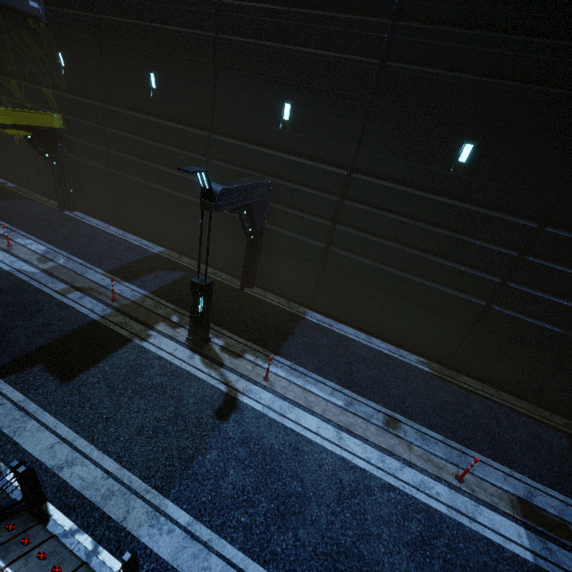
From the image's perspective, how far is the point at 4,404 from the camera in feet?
22.0

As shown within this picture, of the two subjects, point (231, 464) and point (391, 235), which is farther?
point (391, 235)

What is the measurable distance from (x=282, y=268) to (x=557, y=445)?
36.7 feet

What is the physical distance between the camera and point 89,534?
510 centimetres

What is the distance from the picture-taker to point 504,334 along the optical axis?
33.3 ft

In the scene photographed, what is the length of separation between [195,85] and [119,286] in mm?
8505

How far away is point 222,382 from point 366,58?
1067 cm

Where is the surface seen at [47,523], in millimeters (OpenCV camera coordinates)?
(-4154, 4139, 4988)

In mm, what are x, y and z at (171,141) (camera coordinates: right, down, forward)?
(-4988, -6269, 12422)

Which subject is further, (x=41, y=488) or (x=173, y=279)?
(x=173, y=279)

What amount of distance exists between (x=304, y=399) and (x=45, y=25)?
19.3 meters

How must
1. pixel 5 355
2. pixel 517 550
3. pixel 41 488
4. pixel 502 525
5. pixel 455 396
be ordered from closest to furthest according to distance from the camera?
pixel 41 488, pixel 517 550, pixel 502 525, pixel 5 355, pixel 455 396

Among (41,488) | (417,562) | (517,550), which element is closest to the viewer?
(41,488)

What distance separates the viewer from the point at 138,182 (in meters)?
14.0

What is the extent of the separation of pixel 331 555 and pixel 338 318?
8.27 meters

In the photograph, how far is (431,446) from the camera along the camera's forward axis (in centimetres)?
812

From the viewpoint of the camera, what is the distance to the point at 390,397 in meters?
9.39

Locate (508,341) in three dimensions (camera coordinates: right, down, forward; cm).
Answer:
(794, 199, 1019)

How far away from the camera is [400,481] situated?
7.08 meters

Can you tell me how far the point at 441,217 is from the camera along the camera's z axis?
9.38 m

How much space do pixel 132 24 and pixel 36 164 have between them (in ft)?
36.4

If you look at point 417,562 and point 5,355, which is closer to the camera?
point 417,562

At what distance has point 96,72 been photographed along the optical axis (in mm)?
12867
